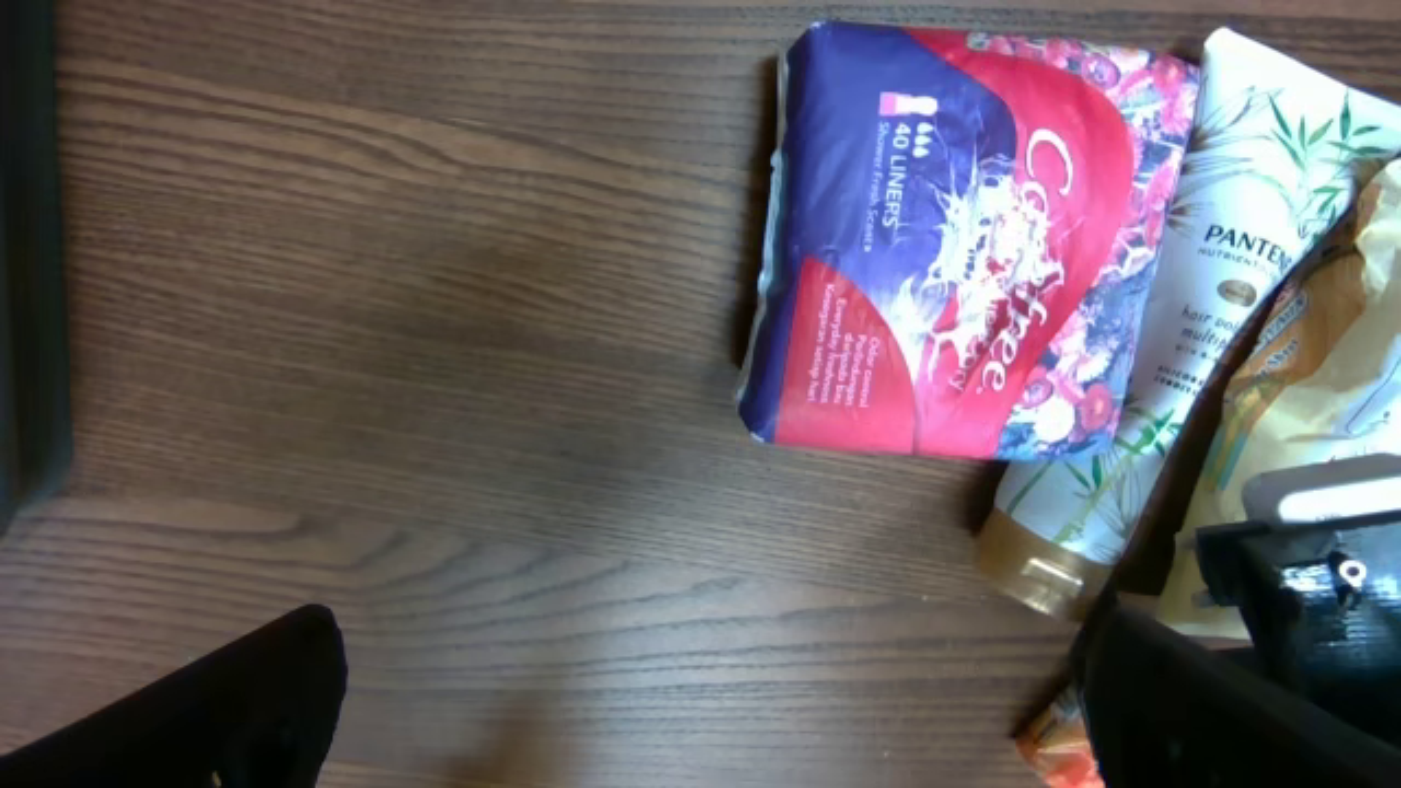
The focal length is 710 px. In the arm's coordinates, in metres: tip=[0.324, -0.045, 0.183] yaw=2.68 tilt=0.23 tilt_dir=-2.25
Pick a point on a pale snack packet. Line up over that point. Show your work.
Pale snack packet: at (1316, 386)
Spot straight below the gripper: (675, 368)
Gap right in the picture ≈ 0.233 m
Gap up in the picture ≈ 0.001 m
Picture right, in the arm's axes = (cos(yaw), sin(yaw)) = (cos(2.68), sin(2.68)) = (-0.895, 0.445)
Picture up, in the arm's axes = (-sin(yaw), cos(yaw)) = (-0.445, -0.895)
Move = gap right × picture right + gap up × picture up = 0.233 × (-0.895, 0.445) + 0.001 × (-0.445, -0.895) = (-0.209, 0.103) m
Target = tip + move = (0.324, -0.045) + (-0.209, 0.103) = (0.115, 0.058) m
Distance to move = √((-0.209)² + 0.103²) = 0.233 m
Lined up already (within 0.02 m)? 0.233 ≥ 0.02, so no
